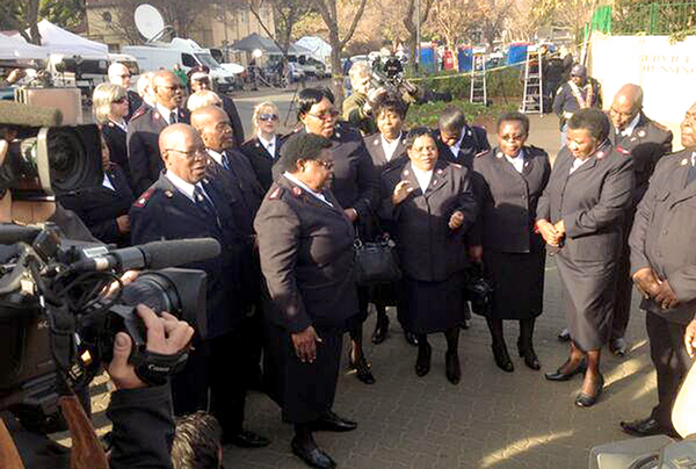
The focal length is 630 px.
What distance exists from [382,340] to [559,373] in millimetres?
1529

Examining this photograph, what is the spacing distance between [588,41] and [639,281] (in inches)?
589

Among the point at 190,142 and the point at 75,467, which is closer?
the point at 75,467

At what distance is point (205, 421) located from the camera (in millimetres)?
2400

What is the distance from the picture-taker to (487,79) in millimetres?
19812

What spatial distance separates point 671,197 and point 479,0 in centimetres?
3070

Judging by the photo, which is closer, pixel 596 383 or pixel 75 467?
pixel 75 467

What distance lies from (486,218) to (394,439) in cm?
178

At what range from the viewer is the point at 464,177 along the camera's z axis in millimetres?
4539

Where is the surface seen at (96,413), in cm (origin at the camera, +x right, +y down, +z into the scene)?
(-178, 127, 447)

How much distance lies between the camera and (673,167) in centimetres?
384

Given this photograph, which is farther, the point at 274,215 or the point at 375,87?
the point at 375,87

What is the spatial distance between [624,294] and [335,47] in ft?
40.5

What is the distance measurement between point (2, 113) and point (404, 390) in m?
3.57

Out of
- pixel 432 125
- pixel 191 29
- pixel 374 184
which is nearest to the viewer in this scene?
pixel 374 184

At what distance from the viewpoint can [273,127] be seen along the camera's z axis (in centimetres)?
541

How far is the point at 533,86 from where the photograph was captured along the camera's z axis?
1861 cm

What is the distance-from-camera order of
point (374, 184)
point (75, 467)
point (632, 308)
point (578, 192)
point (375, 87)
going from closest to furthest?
point (75, 467) < point (578, 192) < point (374, 184) < point (632, 308) < point (375, 87)

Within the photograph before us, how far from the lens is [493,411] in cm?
434

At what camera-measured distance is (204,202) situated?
3594 mm

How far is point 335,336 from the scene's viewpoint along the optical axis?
12.5 ft

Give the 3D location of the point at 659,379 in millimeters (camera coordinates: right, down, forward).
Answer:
(1931, 896, 3918)

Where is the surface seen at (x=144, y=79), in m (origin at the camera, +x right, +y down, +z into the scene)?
(-2.20, -1.67, 6.81)
